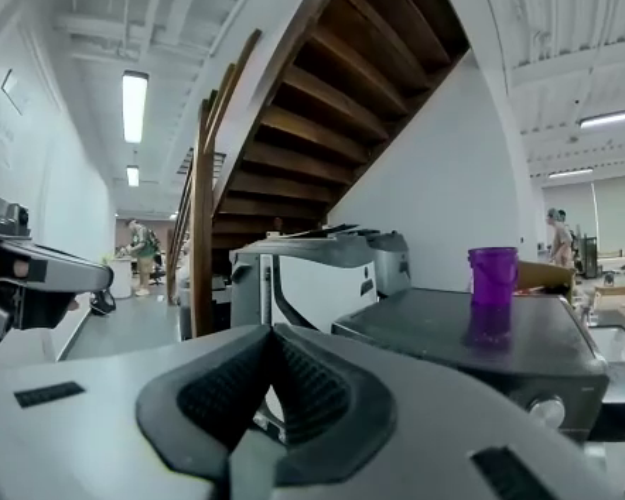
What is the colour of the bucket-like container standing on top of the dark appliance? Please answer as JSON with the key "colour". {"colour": "purple"}
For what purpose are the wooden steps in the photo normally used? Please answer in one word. Climbing
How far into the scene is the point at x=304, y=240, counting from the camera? approximately 0.90 m
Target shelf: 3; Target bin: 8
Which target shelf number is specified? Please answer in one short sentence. The target shelf number is 3.
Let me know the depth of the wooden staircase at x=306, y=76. approximately 1.02 m
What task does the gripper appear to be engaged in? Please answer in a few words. Approaching household appliances, gripper empty
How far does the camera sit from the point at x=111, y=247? approximately 3.48 m
